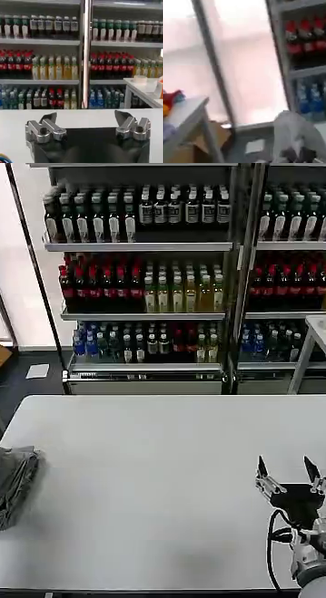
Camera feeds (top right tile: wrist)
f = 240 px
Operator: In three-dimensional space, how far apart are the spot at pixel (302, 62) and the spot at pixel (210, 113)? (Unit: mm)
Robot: 1220
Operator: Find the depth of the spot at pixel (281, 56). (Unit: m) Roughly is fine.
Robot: 1.21
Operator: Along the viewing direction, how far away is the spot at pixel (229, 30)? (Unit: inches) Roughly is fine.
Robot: 77
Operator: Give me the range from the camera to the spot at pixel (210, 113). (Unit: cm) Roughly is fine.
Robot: 226
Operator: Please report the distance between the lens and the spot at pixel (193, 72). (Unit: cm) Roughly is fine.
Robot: 216
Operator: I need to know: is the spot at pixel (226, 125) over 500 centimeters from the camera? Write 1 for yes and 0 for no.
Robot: 0
